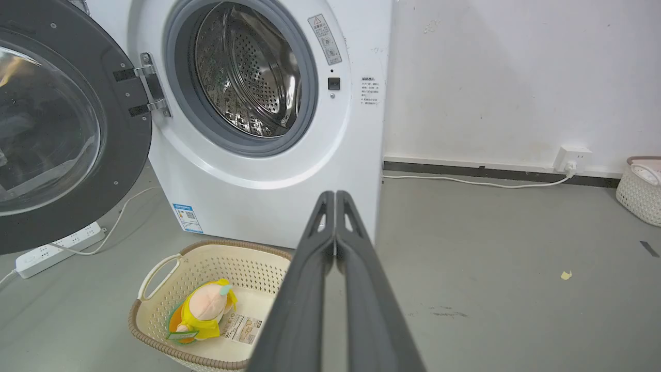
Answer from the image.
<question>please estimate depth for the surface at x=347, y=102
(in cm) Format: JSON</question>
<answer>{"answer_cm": 47.5}</answer>
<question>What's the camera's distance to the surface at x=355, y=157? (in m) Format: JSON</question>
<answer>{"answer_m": 0.516}</answer>
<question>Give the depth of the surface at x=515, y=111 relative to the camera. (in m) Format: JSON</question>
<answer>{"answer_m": 0.876}</answer>
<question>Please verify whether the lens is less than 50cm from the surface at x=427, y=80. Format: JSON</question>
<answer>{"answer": false}</answer>
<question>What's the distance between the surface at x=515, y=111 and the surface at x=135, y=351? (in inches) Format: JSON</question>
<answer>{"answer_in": 51.1}</answer>
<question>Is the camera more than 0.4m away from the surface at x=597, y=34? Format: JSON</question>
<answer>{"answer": true}</answer>
